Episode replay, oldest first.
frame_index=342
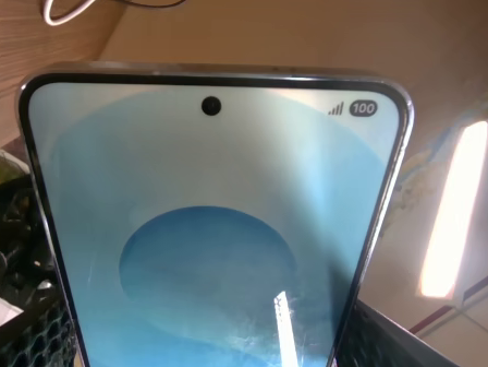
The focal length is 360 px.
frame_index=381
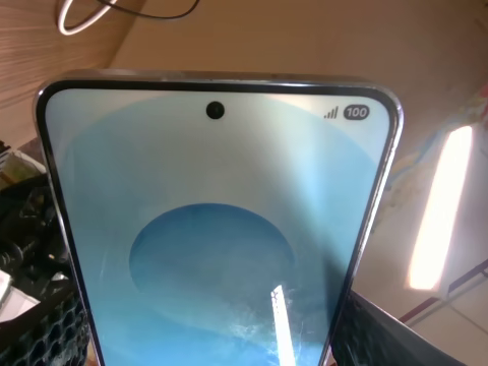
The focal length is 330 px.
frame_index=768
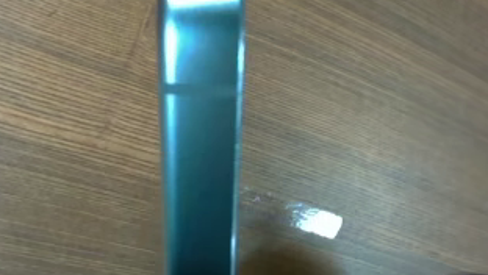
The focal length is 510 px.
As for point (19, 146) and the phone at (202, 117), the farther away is point (19, 146).
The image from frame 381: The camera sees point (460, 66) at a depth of 0.818 meters.
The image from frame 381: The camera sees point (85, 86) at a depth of 0.062 meters.
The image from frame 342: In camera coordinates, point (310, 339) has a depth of 0.094 meters.
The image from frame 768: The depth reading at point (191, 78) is 0.054 meters.
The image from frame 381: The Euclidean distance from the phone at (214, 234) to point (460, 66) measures 0.944 meters.
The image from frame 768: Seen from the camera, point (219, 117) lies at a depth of 0.056 meters.
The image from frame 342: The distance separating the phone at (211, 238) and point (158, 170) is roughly 0.020 meters.
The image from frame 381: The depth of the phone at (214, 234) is 0.079 meters.
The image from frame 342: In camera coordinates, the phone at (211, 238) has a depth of 0.079 meters.
